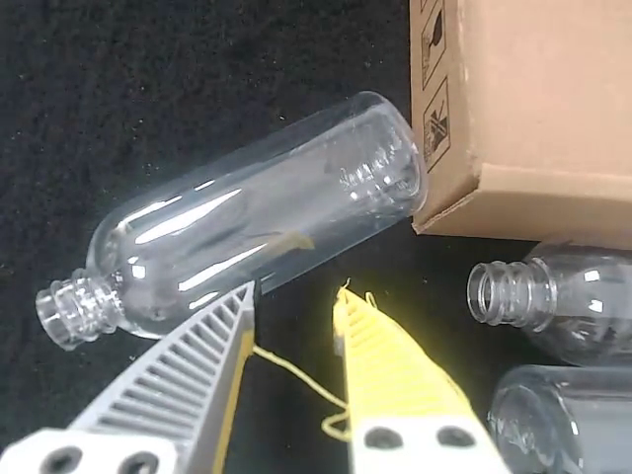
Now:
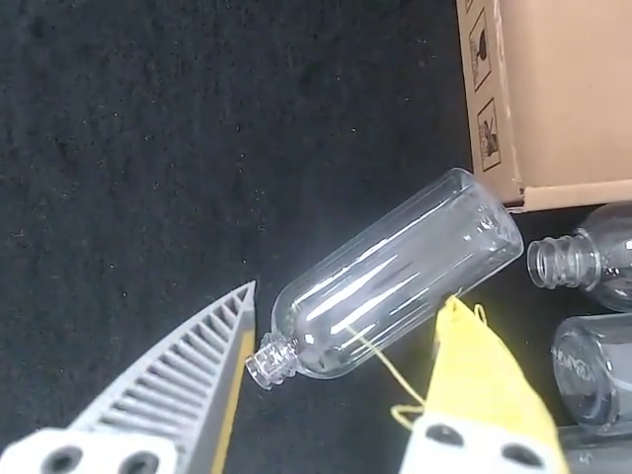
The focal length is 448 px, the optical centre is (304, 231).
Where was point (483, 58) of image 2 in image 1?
[437, 42]
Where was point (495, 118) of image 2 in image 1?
[447, 98]
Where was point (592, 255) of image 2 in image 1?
[548, 287]
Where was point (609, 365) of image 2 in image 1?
[575, 428]
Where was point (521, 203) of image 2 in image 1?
[475, 185]
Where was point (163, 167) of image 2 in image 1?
[33, 115]
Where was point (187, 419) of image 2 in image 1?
on the gripper
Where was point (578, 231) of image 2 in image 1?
[529, 259]
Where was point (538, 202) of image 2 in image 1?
[496, 182]
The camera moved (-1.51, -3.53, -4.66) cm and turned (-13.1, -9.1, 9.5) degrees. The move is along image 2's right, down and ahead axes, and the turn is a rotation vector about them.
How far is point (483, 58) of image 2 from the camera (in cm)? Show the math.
Match in image 1: (437, 42)
Lens distortion: small
Corrected for the turn = (437, 42) rotated by (13.1, 9.1, -9.5) degrees = (495, -144)
Disparity in y = -144 - 58 = -202 px
Pixels from centre = -144 - 231 = -375 px
Depth = (focal length * move down - pixels from centre * move ahead) / disparity = (448 * (-3.53) - (-375) * (-4.66)) / (-202) = (-1581.44 - 1747.5) / (-202) = -3328.94 / (-202) = 16.5 cm
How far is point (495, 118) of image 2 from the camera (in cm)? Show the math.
Match in image 1: (447, 98)
Lens distortion: small
Corrected for the turn = (447, 98) rotated by (13.1, 9.1, -9.5) degrees = (514, -71)
Disparity in y = -71 - 118 = -189 px
Pixels from centre = -71 - 231 = -302 px
Depth = (focal length * move down - pixels from centre * move ahead) / disparity = (448 * (-3.53) - (-302) * (-4.66)) / (-189) = (-1581.44 - 1407.32) / (-189) = -2988.76 / (-189) = 15.8 cm
